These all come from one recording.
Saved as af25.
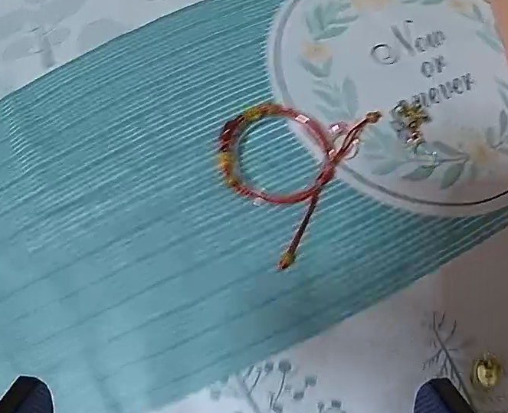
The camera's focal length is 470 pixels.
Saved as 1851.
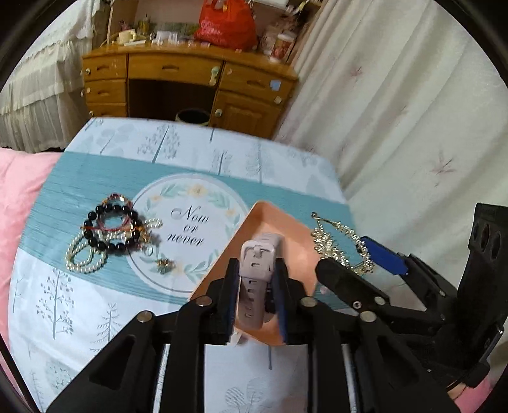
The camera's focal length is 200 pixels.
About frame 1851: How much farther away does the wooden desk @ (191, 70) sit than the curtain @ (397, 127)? 0.353 m
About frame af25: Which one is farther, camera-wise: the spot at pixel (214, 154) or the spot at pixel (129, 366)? The spot at pixel (214, 154)
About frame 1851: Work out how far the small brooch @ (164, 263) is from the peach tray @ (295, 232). 0.202 m
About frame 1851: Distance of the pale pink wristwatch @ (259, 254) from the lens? 0.112 m
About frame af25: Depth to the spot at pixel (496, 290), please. 0.240 m
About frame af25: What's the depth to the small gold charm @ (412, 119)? 0.275 m
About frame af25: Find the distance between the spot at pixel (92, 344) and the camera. 0.238 m
